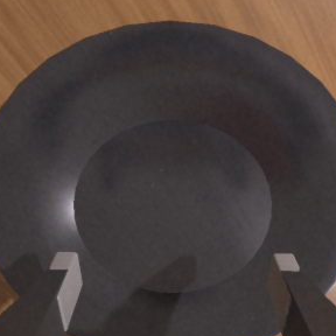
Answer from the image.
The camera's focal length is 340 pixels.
Operator: With 3.8 inches more along my pointing direction, would I still be short of the plate at (172, 184)?
Robot: No.
Operator: camera image wise should i go up or down to be aiming at the plate at (172, 184)
Robot: up
